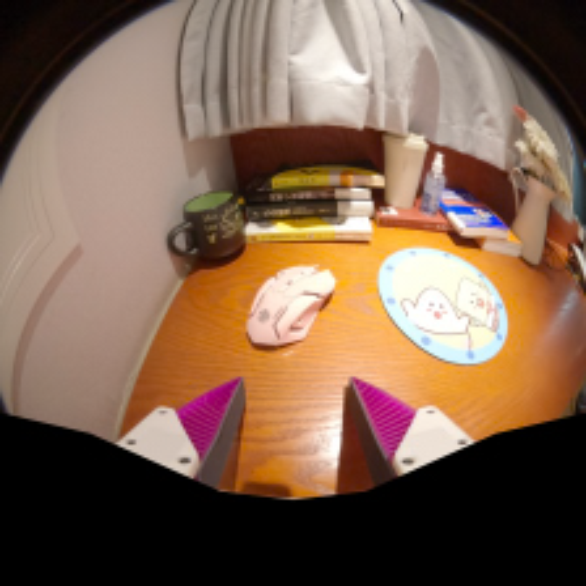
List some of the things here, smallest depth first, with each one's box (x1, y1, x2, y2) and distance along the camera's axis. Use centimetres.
1. pink computer mouse: [246, 267, 335, 345], 22.7 cm
2. round blue mat: [379, 249, 508, 364], 25.0 cm
3. black mug: [167, 191, 246, 259], 29.3 cm
4. white cup: [382, 133, 429, 209], 32.4 cm
5. clear spray bottle: [421, 152, 445, 215], 33.4 cm
6. book: [439, 188, 508, 238], 33.5 cm
7. book: [246, 165, 385, 191], 35.7 cm
8. book: [246, 217, 371, 243], 36.3 cm
9. book: [246, 199, 374, 222], 36.8 cm
10. book: [374, 196, 453, 233], 38.0 cm
11. book: [243, 188, 371, 204], 38.3 cm

